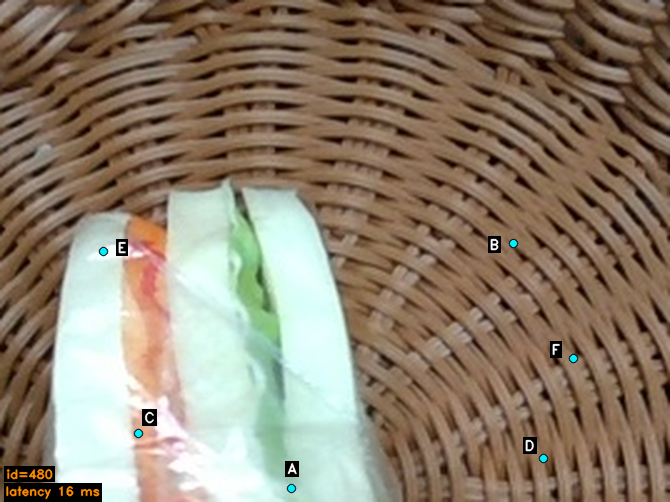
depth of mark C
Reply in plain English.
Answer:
The depth of mark C is 0.145m.
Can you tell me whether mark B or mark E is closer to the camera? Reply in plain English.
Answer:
The nearer to the camera, of mark B and mark E, is mark E.
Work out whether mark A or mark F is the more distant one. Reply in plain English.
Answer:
Between mark A and mark F, the object deeper in the scene is mark F.
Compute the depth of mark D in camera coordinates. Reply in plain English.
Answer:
Mark D lies at roughly 0.206m from the camera.
